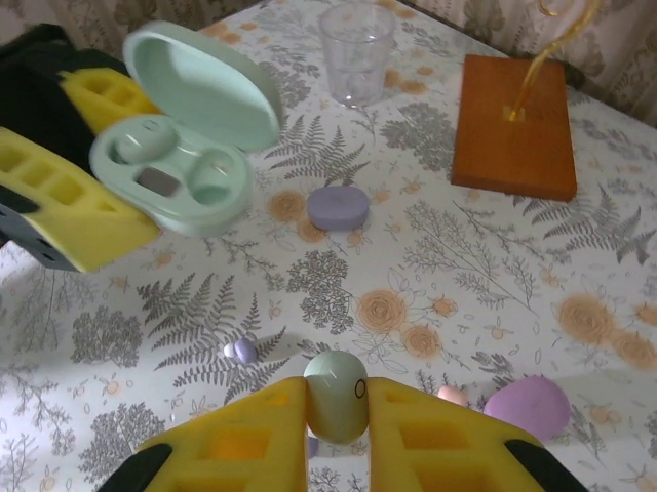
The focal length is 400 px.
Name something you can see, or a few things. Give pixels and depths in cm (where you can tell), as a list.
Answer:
- pinker case (527, 407): 27.8 cm
- flowered tablecloth (461, 255): 37.6 cm
- pale earbud (336, 390): 8.6 cm
- closed lilac case (338, 207): 38.0 cm
- clear plastic cup (357, 38)

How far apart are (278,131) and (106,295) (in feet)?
1.004

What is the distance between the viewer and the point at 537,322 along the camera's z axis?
339mm

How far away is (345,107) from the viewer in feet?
1.627

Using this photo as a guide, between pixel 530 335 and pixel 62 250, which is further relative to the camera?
pixel 530 335

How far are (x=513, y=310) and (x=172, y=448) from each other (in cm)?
33.8

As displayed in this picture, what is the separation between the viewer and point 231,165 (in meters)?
0.152

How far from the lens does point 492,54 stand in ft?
1.787

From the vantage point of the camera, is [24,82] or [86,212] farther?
[24,82]

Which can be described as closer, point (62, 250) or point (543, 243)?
point (62, 250)

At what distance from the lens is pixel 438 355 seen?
0.327 m

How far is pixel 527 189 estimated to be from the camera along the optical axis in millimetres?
403

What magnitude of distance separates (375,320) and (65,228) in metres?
0.255

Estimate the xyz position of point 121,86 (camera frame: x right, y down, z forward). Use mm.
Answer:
(-88, -67, 166)

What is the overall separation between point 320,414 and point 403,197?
0.348m

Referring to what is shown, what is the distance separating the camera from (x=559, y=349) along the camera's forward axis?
32.6 cm

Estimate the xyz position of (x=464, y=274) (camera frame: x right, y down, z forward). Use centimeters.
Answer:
(12.2, 2.6, 36.6)

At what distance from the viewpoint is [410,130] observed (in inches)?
18.45
